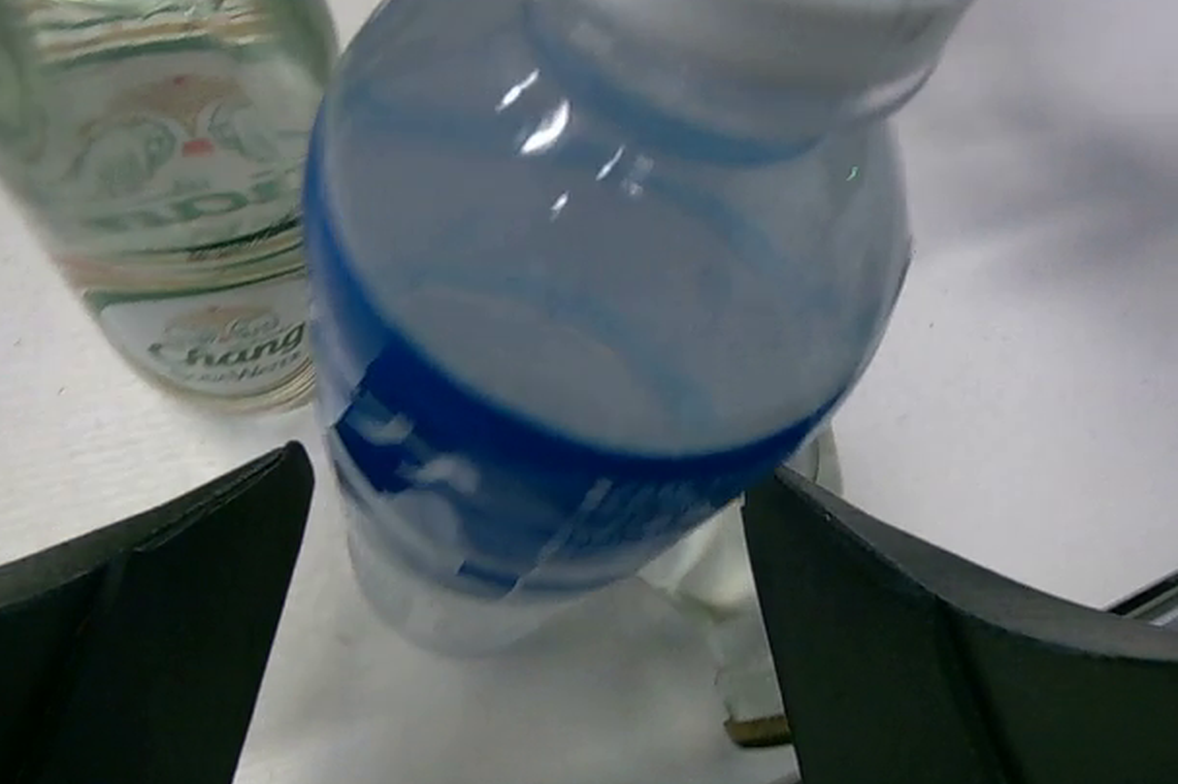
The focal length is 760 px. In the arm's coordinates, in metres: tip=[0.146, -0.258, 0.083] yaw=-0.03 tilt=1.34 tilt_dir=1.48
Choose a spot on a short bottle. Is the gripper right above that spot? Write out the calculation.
Short bottle: at (140, 55)
Going straight down, the gripper lands at: (468, 553)
Error right in the image ≈ -0.070 m
Error up in the image ≈ 0.042 m
Image right, in the arm's axes = (cos(yaw), sin(yaw)) = (cos(-0.03), sin(-0.03)) = (1.000, -0.030)
Image up, in the arm's axes = (-sin(yaw), cos(yaw)) = (0.030, 1.000)
Move = error right × image right + error up × image up = -0.070 × (1.000, -0.030) + 0.042 × (0.030, 1.000) = (-0.069, 0.044) m
Goal = tip + move = (0.146, -0.258) + (-0.069, 0.044) = (0.077, -0.214) m
Distance to move = √((-0.069)² + 0.044²) = 0.082 m
Lined up (within 0.02 m)? 0.082 ≥ 0.02, so no
